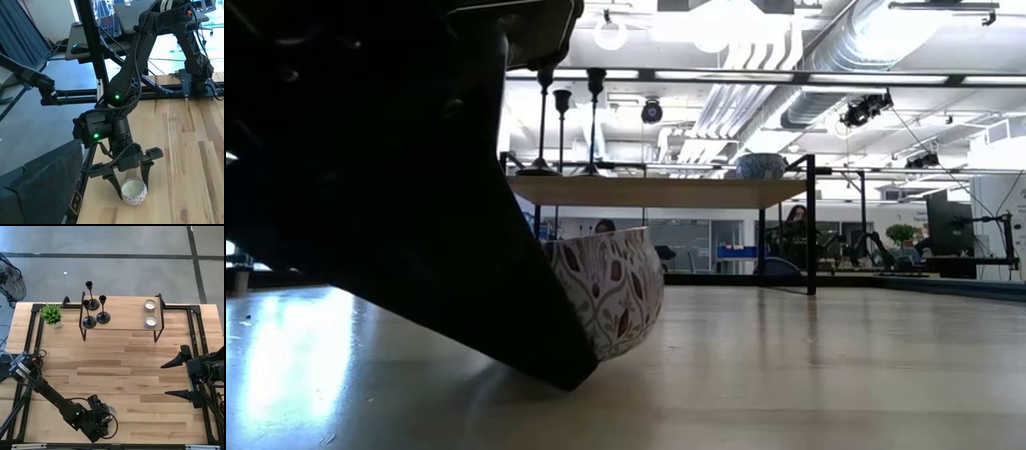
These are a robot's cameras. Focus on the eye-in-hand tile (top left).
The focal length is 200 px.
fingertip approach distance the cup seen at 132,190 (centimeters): 29.7
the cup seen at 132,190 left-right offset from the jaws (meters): left by 0.032
